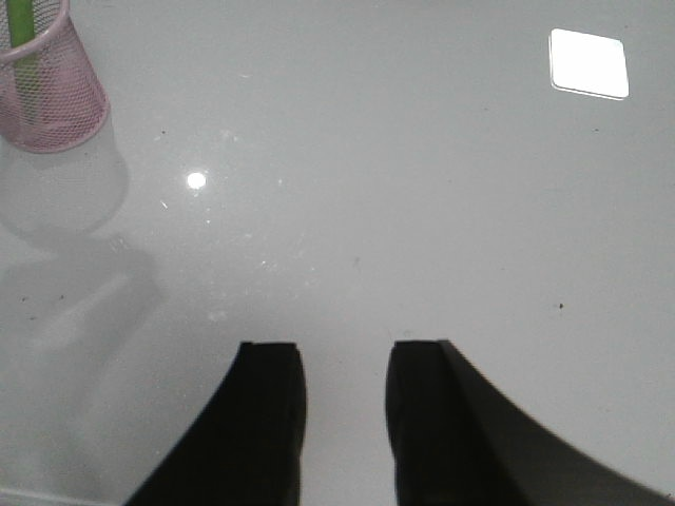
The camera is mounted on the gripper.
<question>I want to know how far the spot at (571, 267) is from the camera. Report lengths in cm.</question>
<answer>roughly 39.2 centimetres</answer>
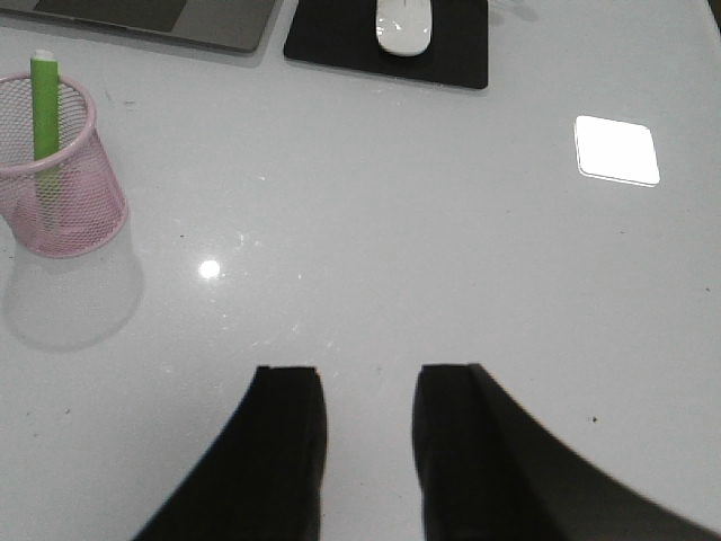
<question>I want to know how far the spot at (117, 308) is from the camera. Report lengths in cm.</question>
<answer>roughly 39.3 centimetres</answer>
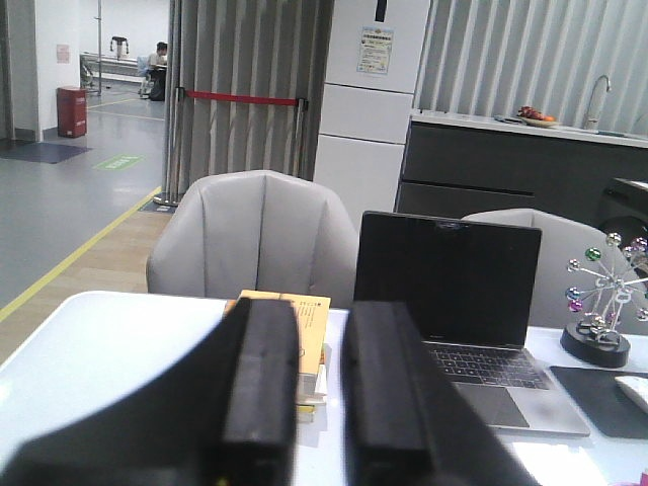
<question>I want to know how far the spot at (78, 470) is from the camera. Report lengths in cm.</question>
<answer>roughly 6.0 centimetres</answer>
